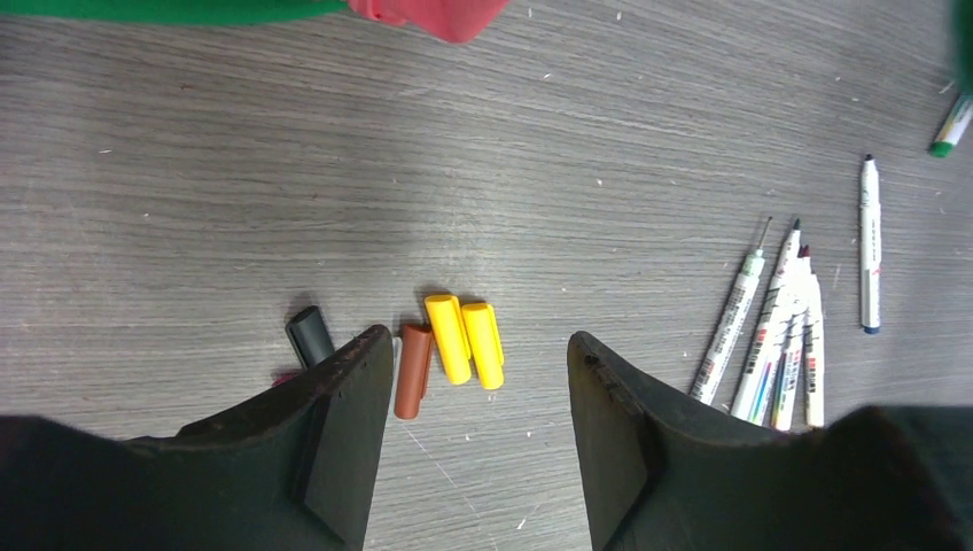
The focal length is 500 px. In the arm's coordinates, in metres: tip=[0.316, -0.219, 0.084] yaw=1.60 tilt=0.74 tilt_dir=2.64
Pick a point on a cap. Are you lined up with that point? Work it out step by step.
Cap: at (441, 303)
Spot straight below the gripper: (413, 286)
Error right in the image ≈ 0.009 m
Error up in the image ≈ -0.006 m
Image right, in the arm's axes = (cos(yaw), sin(yaw)) = (cos(1.60), sin(1.60)) = (-0.029, 1.000)
Image up, in the arm's axes = (-sin(yaw), cos(yaw)) = (-1.000, -0.029)
Move = error right × image right + error up × image up = 0.009 × (-0.029, 1.000) + (-0.006) × (-1.000, -0.029) = (0.006, 0.009) m
Target = tip + move = (0.316, -0.219) + (0.006, 0.009) = (0.322, -0.210) m
Length of the move = √(0.006² + 0.009²) = 0.011 m
Lined up (within 0.02 m)? 0.011 < 0.02, so yes
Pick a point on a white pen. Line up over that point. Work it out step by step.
White pen: at (870, 240)
Spot straight below the gripper: (413, 286)
Error right in the image ≈ 0.298 m
Error up in the image ≈ -0.001 m
Image right, in the arm's axes = (cos(yaw), sin(yaw)) = (cos(1.60), sin(1.60)) = (-0.029, 1.000)
Image up, in the arm's axes = (-sin(yaw), cos(yaw)) = (-1.000, -0.029)
Move = error right × image right + error up × image up = 0.298 × (-0.029, 1.000) + (-0.001) × (-1.000, -0.029) = (-0.008, 0.298) m
Target = tip + move = (0.316, -0.219) + (-0.008, 0.298) = (0.308, 0.079) m
Length of the move = √((-0.008)² + 0.298²) = 0.298 m
Lined up before the move (within 0.02 m)? 0.298 ≥ 0.02, so no
